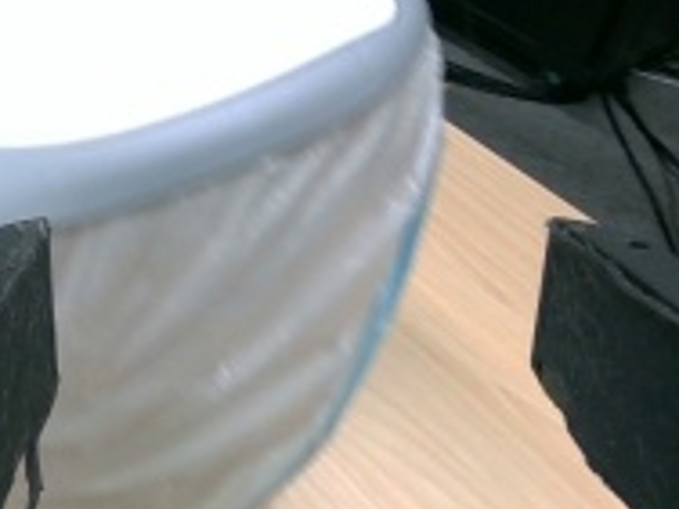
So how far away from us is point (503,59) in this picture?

around 190.7 cm

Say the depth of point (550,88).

around 186.5 cm

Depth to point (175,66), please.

around 18.0 cm

